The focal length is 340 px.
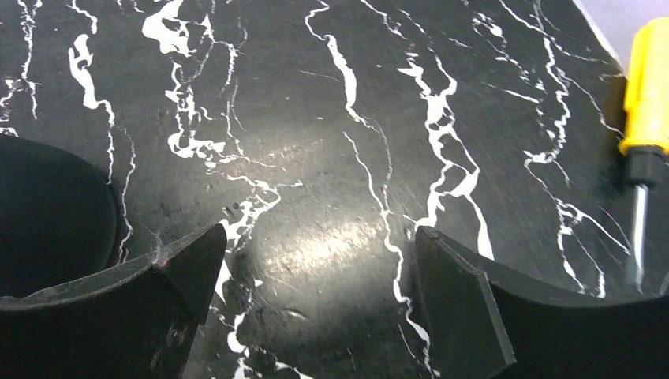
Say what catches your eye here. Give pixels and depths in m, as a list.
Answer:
- yellow-handled screwdriver (648,118): 0.168 m

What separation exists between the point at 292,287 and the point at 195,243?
0.06 metres

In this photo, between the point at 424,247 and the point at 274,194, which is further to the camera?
the point at 274,194

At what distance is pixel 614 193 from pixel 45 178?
269 mm

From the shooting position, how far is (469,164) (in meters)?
0.18

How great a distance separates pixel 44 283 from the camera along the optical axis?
0.451 feet

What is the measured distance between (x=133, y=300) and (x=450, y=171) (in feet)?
0.49

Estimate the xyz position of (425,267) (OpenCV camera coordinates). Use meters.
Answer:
(0.036, 0.029, 0.135)

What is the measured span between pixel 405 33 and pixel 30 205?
201mm

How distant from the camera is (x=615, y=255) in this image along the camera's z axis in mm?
165

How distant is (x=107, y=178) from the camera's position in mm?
181

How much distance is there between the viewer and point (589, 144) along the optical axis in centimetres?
18.0

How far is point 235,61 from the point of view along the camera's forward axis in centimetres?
19.8

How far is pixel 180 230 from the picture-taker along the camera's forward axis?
0.17 metres

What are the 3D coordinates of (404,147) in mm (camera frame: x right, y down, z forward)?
(37, -24, 182)

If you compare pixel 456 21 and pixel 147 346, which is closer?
pixel 147 346

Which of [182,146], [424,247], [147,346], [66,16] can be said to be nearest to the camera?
[147,346]

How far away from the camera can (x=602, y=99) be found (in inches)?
7.37
